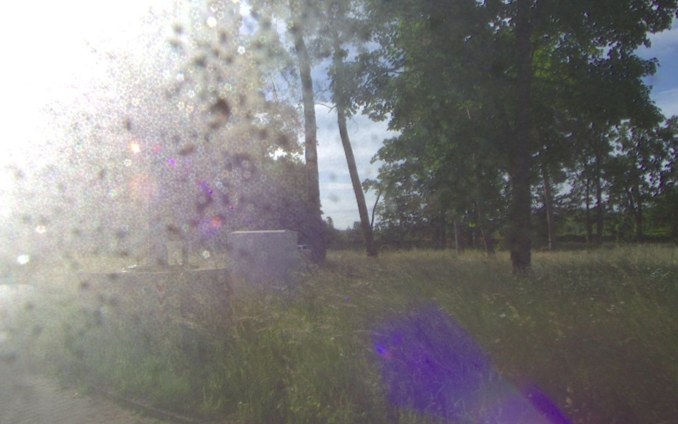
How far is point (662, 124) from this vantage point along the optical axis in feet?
55.2

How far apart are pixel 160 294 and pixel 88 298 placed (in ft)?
3.99

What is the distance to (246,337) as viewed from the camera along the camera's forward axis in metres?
5.67

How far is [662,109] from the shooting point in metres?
16.9

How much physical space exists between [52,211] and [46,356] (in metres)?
42.1

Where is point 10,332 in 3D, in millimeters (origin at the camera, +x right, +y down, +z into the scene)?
(-5807, 2026, 9557)

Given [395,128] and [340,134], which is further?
[340,134]

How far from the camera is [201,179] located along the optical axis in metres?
22.9

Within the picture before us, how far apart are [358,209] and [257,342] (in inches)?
1071

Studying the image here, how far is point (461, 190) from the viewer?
58.9 ft

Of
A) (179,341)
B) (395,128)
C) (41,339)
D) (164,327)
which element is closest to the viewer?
(179,341)

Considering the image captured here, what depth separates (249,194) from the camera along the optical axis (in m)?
13.8

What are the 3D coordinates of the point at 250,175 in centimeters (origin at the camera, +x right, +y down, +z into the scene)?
(-183, -71, 1163)

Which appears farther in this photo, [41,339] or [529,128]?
[529,128]

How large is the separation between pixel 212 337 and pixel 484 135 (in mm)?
13607

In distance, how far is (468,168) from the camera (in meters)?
17.7

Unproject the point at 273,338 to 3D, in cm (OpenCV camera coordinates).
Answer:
(-65, 119, 552)

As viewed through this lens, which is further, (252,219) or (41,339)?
(252,219)

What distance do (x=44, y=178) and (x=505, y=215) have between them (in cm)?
3770

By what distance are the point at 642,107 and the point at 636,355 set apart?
1488 cm

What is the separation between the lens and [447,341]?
4.75 m

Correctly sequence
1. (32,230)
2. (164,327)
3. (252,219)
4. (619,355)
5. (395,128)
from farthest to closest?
(32,230), (395,128), (252,219), (164,327), (619,355)

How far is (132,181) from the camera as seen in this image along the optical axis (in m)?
53.1
